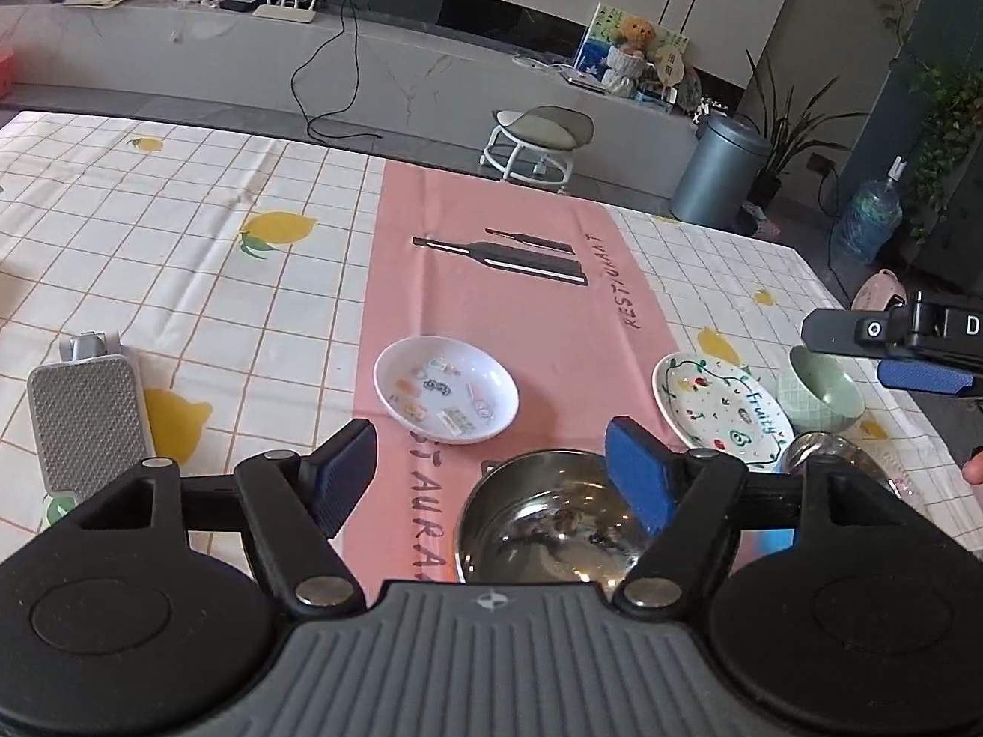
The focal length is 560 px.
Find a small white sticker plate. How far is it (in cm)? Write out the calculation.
Location: (448, 399)
Opposite edges: (375, 362), (515, 418)
Apparent size = √((515 − 375)² + (418 − 362)²) = 151 px
Physical size ≈ 10.0 cm
Depth = focal length × physical size / apparent size = 560 × 10.0 / 151 = 37.1 cm
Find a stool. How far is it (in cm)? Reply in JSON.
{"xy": [541, 144], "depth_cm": 157.5}
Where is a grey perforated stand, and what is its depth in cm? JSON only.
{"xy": [84, 425], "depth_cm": 22.0}
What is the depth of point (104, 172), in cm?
46.0
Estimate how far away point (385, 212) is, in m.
0.550
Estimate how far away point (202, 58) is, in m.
1.516
